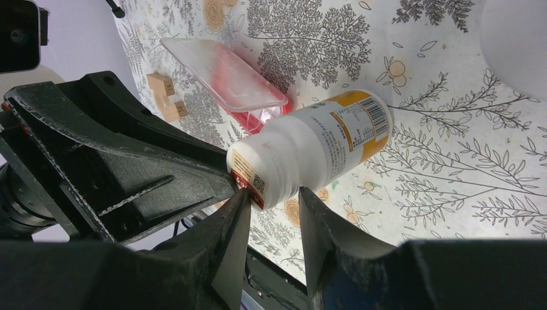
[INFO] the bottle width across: 5 cm
